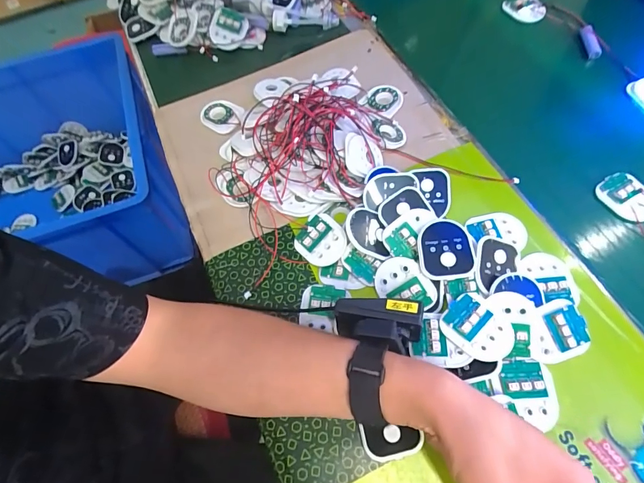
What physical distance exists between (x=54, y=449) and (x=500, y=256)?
0.489 m

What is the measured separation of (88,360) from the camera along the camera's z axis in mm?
275

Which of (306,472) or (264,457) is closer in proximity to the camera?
(306,472)

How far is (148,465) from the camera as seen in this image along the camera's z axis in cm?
44.2

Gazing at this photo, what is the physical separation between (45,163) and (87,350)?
0.803 metres

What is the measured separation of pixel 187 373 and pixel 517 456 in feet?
0.764

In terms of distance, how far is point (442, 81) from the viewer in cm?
125.9

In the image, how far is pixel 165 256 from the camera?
0.708m

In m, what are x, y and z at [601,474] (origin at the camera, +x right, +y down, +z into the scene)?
(0.221, 0.184, 0.294)

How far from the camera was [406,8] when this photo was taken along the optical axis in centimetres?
92.0

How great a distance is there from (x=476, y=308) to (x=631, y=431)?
0.154 meters

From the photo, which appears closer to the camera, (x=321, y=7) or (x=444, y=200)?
(x=444, y=200)

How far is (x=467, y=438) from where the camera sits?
232 mm

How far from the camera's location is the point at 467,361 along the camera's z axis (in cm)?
31.3

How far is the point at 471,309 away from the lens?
0.326 meters

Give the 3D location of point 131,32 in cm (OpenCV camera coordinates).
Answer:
(-31.0, -34.1, 60.7)

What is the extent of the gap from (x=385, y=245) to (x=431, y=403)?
0.534ft

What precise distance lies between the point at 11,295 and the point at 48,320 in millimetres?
27

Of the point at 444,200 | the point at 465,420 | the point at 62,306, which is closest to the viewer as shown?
the point at 465,420

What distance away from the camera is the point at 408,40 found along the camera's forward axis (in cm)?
106.8

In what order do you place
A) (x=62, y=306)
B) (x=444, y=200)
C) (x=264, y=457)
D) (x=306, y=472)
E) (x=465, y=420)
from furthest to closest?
1. (x=264, y=457)
2. (x=444, y=200)
3. (x=306, y=472)
4. (x=62, y=306)
5. (x=465, y=420)

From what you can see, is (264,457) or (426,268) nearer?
(426,268)

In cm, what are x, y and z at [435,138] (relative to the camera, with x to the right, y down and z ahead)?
(13.9, -12.6, 45.6)
